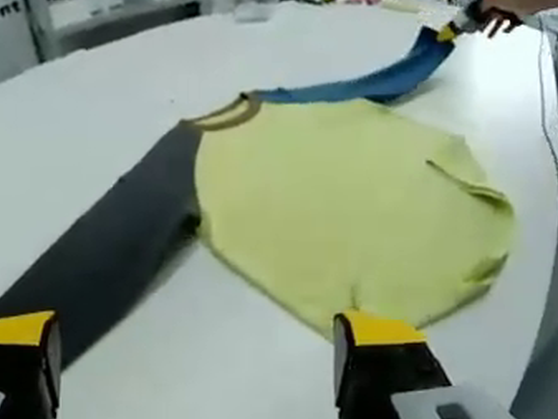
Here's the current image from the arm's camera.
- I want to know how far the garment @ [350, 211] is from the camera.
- 34.3 cm
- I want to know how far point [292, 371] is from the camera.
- 22.4 cm
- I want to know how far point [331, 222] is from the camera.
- 33.2 cm
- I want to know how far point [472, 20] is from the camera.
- 51.7 cm
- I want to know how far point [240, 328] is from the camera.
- 24.8 cm
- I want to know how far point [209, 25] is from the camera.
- 101.6 cm
